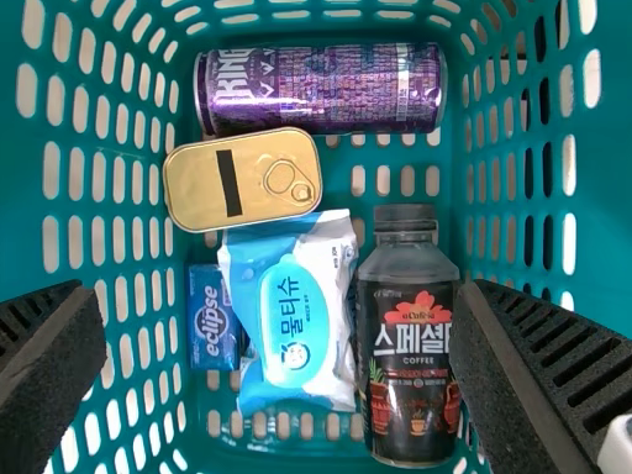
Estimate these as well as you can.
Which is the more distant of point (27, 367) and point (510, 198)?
Point (510, 198) is the more distant one.
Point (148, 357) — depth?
Approximately 30.0 centimetres.
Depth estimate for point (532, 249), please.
Around 24.1 centimetres.
